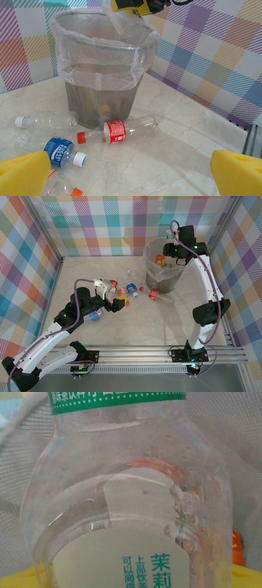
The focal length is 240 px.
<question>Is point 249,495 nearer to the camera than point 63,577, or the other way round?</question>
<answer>point 63,577</answer>
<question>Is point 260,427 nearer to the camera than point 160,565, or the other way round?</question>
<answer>point 160,565</answer>
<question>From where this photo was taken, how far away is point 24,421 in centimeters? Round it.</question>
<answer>18</answer>
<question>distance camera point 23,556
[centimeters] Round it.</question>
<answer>20</answer>
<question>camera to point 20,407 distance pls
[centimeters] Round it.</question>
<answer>18</answer>
